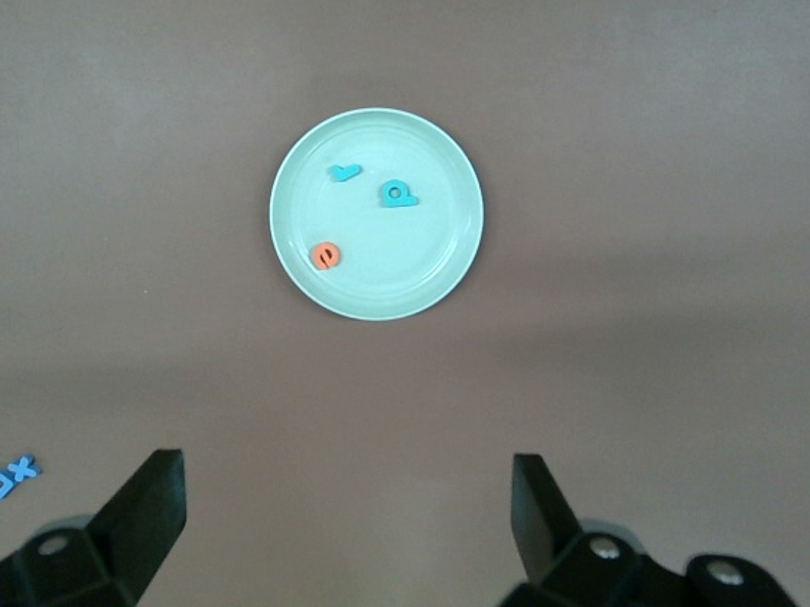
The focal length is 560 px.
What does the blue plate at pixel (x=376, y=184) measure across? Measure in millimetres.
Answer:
197mm.
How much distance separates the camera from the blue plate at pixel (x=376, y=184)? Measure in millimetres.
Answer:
532mm.
